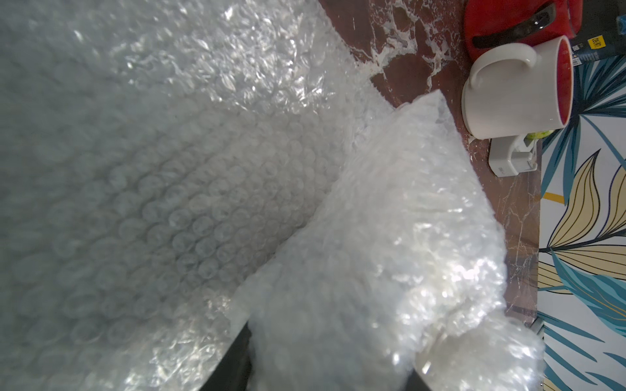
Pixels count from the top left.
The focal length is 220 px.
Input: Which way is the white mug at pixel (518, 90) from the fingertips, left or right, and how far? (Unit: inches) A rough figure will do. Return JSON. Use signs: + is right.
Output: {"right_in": 8}
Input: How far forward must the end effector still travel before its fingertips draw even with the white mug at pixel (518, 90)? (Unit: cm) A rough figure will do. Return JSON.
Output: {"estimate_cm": 18}
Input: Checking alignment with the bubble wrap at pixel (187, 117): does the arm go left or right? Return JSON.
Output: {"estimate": "left"}
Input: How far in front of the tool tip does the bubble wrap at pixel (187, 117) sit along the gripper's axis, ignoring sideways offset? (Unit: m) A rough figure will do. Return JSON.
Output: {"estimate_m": 0.05}
